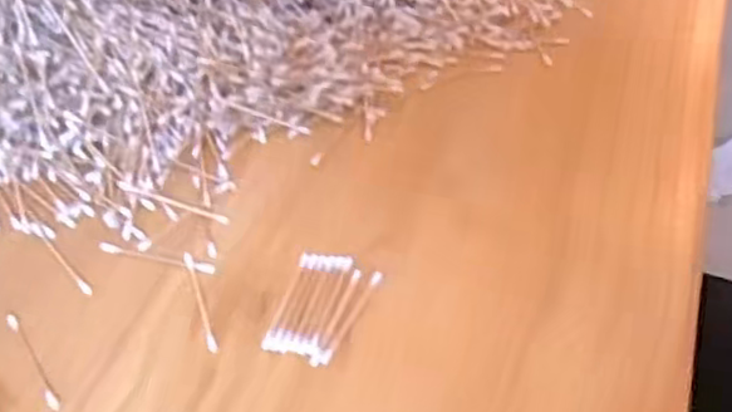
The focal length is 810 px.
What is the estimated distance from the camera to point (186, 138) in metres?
0.556

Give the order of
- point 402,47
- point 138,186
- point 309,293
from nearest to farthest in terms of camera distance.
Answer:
point 309,293
point 138,186
point 402,47

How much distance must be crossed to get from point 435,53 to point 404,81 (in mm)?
56

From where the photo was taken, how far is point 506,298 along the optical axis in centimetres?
46.9

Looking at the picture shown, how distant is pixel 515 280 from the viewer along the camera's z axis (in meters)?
0.482

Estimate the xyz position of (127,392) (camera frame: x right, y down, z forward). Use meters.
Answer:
(-0.125, 0.098, 0.427)

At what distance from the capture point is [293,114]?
0.579 m

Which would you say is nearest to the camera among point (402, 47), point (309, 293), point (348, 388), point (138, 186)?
point (348, 388)

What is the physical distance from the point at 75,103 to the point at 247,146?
12.0cm

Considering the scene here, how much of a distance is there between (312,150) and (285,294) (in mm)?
129

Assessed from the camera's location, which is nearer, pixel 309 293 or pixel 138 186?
pixel 309 293

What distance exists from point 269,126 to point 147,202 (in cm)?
10.3

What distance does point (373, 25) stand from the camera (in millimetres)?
652

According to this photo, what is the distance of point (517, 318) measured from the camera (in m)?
0.457

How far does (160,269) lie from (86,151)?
0.113 meters

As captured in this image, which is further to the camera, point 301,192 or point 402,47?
point 402,47

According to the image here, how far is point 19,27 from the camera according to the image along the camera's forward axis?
53.4 centimetres

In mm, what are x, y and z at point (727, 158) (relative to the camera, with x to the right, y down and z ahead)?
(587, -76, 1316)

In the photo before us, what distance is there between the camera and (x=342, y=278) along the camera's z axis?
480 mm

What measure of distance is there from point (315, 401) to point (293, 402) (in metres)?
0.012

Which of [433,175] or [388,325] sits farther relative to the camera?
[433,175]

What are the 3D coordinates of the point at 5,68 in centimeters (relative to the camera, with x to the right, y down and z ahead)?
(-24.4, -9.3, 55.0)

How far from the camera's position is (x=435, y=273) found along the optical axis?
1.594ft
